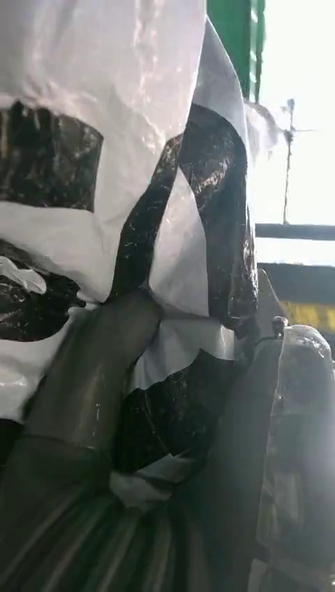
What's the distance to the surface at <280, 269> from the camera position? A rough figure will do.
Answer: I'd estimate 35 centimeters.
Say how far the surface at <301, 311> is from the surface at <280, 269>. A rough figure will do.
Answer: approx 5 centimeters
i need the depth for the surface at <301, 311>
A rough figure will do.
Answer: It's 33 centimeters away.
